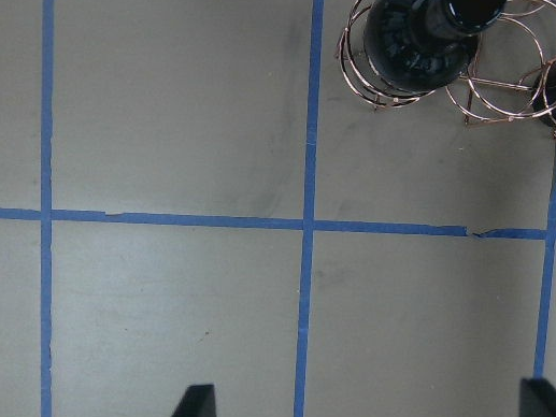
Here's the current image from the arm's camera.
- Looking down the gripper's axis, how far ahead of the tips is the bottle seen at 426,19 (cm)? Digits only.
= 10.6
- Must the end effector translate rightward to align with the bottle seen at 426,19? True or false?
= True.
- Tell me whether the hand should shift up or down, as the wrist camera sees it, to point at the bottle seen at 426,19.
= up
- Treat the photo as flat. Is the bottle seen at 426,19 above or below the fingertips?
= Above.
